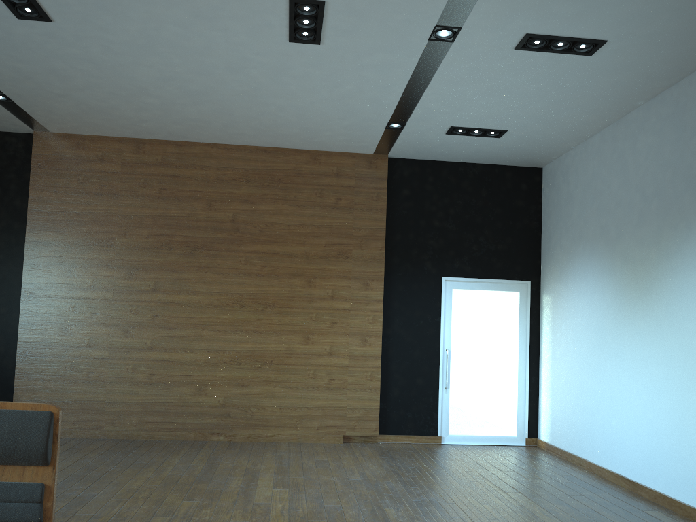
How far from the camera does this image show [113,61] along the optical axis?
5347mm

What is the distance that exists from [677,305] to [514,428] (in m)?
3.27

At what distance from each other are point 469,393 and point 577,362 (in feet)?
4.95

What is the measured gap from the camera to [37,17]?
4.60m

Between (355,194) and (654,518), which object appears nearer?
(654,518)

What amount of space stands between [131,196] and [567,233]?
5.39 metres

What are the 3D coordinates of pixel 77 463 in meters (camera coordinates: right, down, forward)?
(-2.67, 1.72, 5.93)

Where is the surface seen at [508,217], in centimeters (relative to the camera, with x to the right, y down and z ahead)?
(214, -95, 806)

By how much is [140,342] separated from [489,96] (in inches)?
193

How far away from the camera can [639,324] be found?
575 centimetres

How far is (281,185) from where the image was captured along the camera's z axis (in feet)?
25.2

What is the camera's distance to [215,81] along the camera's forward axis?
18.7 ft

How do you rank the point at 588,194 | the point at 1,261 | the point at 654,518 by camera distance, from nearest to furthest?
the point at 654,518
the point at 588,194
the point at 1,261

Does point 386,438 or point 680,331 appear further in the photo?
point 386,438

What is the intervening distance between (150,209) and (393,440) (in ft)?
13.8

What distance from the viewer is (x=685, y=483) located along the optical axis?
4.99 m

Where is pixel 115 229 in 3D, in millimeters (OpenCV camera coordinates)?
(-2879, -735, 7445)

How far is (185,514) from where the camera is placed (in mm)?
4476

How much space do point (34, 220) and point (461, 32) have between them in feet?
18.3

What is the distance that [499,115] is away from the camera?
6.30 metres

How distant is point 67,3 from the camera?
14.4ft

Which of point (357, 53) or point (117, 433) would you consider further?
point (117, 433)

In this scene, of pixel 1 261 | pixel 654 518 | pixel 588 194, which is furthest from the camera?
pixel 1 261
